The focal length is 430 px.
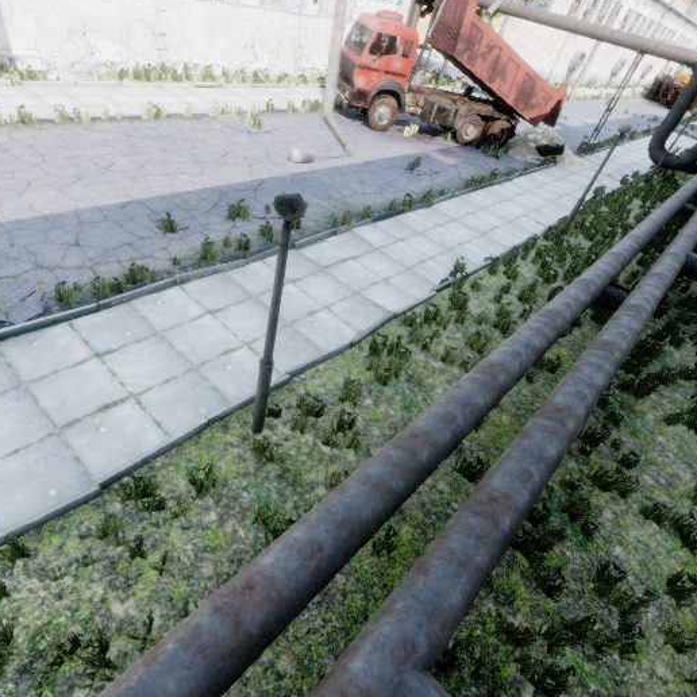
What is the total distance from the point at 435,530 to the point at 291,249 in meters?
6.91

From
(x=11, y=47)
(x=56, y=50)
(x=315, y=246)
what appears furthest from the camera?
(x=56, y=50)

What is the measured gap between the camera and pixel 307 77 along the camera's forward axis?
23594 millimetres

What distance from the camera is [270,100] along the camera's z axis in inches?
699

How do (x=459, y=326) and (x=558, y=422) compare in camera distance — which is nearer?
(x=558, y=422)

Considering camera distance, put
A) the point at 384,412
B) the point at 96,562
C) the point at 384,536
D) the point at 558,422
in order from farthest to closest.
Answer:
1. the point at 384,412
2. the point at 558,422
3. the point at 384,536
4. the point at 96,562

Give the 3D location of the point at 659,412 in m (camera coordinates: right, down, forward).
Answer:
(5.96, 1.25, 8.57)

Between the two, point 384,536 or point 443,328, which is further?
point 443,328

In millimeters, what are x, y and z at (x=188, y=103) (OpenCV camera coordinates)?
(-5640, -8567, 15181)

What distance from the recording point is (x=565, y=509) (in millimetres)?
6154

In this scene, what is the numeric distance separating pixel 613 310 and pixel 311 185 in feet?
29.0

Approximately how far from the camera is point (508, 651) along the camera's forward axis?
464 centimetres

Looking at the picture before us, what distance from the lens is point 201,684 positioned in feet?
9.31

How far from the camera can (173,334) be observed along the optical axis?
23.2ft

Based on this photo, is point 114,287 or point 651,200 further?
point 651,200

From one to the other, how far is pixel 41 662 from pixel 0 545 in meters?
1.27

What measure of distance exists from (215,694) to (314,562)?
1.12m

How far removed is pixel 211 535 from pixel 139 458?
4.28 ft

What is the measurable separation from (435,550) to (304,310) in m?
5.37

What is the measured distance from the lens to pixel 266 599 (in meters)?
3.29

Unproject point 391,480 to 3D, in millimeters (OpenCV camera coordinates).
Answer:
(427, 1353, 4402)

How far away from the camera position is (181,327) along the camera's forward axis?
7225mm

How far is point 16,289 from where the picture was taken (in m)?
6.91
